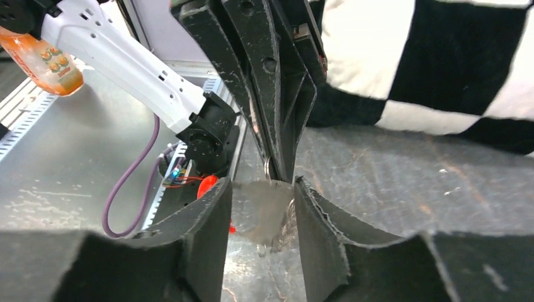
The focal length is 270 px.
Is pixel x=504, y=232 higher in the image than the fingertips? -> no
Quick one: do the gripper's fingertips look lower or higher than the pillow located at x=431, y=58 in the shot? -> lower
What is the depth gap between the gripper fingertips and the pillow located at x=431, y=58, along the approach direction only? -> 27.6cm
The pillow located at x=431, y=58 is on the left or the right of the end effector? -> right
